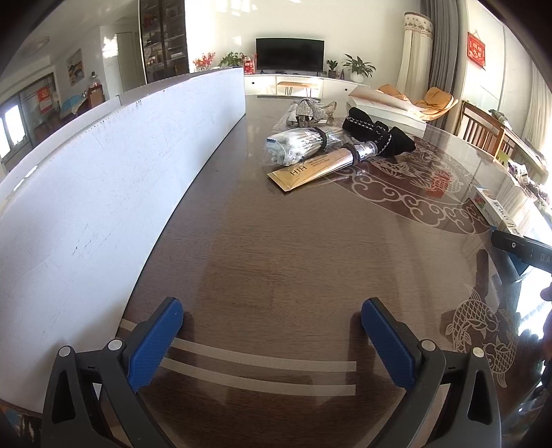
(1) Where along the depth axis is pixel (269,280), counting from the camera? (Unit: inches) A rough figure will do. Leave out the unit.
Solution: 5
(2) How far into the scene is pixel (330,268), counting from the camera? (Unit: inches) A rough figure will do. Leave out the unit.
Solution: 5
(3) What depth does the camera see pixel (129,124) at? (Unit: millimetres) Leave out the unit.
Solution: 92
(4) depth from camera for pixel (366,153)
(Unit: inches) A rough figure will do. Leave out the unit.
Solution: 8
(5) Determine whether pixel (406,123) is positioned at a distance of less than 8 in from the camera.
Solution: No
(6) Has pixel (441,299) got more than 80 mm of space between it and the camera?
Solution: Yes
